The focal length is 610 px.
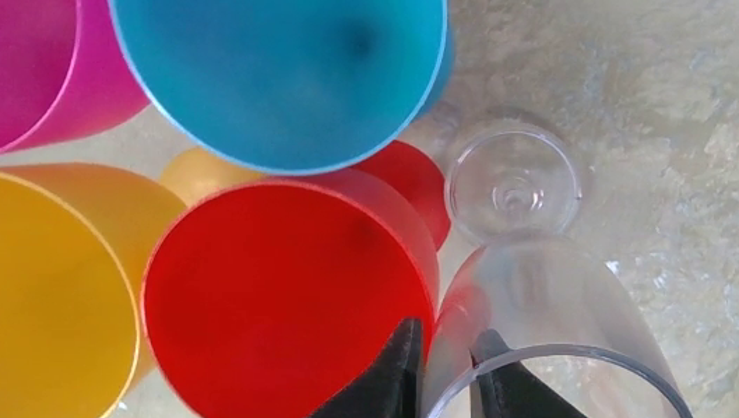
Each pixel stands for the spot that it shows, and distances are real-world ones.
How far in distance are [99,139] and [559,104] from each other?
0.244 metres

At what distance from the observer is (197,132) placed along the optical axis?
0.167 meters

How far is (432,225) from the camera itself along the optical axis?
0.312 m

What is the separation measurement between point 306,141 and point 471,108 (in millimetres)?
149

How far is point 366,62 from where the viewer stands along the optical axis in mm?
263

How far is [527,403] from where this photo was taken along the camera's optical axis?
0.086 meters

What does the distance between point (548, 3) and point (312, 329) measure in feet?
0.643

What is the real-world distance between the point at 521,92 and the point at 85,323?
0.222 m

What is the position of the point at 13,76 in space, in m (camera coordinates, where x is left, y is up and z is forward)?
(0.124, 0.046, 0.236)

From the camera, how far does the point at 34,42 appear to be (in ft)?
0.809

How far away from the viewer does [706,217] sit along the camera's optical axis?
0.302m

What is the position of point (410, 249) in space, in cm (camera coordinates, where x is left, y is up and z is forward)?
(-1.1, -1.1, 16.0)

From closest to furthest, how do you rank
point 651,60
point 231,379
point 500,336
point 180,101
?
point 500,336
point 180,101
point 231,379
point 651,60

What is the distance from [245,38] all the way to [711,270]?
25.9 cm

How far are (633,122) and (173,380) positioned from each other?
0.803 ft

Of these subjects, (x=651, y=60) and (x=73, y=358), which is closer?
(x=73, y=358)

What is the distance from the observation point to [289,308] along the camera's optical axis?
0.742 ft

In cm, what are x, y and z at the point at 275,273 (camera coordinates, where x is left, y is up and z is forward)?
(3.3, -2.4, 22.6)

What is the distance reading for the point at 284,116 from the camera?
20.6cm

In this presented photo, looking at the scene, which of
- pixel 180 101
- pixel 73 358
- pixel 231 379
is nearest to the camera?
pixel 180 101

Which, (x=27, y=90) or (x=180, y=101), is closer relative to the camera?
(x=180, y=101)

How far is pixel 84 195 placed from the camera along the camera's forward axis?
0.612 ft

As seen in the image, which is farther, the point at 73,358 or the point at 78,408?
the point at 73,358
